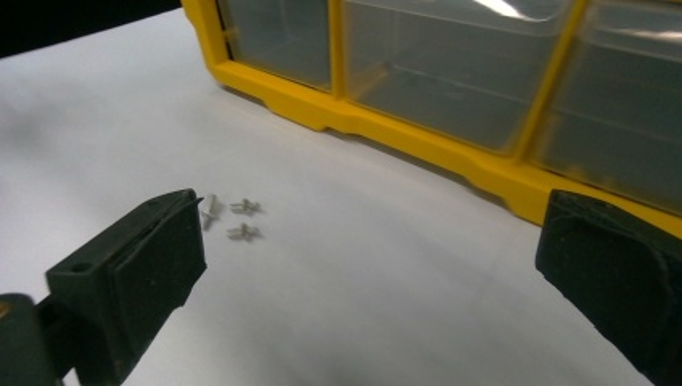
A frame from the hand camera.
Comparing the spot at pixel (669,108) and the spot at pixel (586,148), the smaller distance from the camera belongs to the spot at pixel (669,108).
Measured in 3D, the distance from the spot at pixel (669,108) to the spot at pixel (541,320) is 0.099m.
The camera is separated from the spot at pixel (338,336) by 0.149m.
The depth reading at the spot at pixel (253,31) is 0.260m.
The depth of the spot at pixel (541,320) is 0.153m.
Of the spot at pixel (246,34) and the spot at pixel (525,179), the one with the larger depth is the spot at pixel (246,34).
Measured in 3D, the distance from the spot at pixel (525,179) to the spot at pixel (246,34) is 0.220m.
